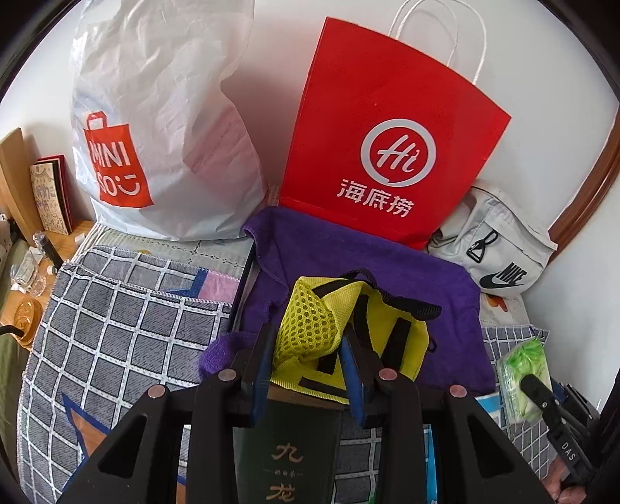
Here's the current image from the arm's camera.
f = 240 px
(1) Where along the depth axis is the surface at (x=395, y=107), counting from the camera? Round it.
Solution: 0.18 meters
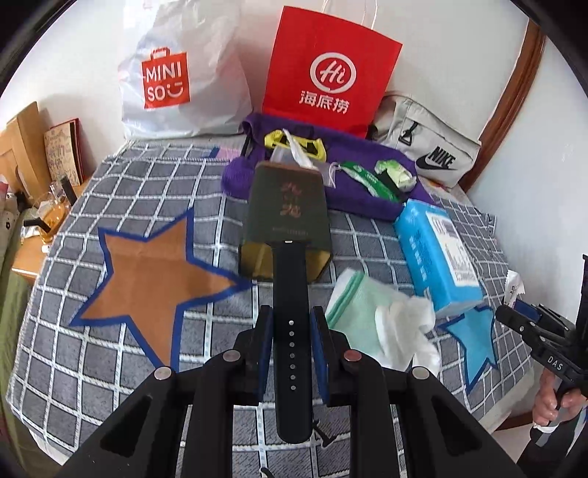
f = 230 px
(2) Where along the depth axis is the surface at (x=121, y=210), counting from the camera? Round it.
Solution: 0.23 meters
